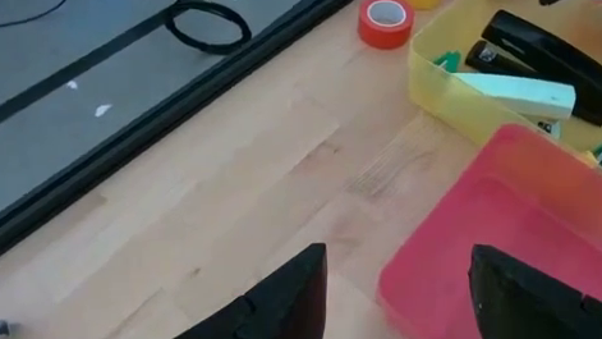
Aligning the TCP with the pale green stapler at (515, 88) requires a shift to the right.
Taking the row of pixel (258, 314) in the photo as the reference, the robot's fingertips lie above it.
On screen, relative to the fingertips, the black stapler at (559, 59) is higher.
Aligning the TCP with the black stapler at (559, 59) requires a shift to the right.
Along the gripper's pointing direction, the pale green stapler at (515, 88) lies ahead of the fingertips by 28.6 cm.
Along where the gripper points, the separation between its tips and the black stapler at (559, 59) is 31.3 cm.
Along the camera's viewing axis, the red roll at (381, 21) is 46.0 cm out.
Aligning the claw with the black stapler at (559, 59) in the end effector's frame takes 18.1 cm right and 3.4 cm up.
